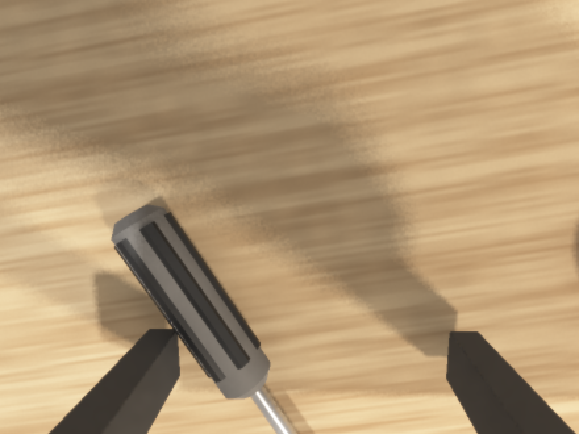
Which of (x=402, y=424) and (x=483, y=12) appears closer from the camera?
(x=483, y=12)

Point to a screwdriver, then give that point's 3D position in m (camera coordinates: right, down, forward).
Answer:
(201, 313), at (-0.024, 0.026, 0.110)

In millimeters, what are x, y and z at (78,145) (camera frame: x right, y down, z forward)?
(-62, -21, 121)

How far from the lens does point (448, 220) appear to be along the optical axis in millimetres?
117

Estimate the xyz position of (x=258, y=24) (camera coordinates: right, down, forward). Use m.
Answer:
(-0.008, -0.053, 0.111)

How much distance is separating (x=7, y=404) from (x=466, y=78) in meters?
0.180

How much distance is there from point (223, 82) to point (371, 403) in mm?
110

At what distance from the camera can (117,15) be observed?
11.3 cm

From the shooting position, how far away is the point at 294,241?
0.122 m

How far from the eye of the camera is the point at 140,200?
12.3 centimetres

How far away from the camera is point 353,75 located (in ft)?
0.366

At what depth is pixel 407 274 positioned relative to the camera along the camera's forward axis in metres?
0.121

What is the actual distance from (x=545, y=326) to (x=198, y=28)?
13.5 cm

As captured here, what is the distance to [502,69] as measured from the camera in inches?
4.26

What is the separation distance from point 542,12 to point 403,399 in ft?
0.394

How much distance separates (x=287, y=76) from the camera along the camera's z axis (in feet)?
0.370
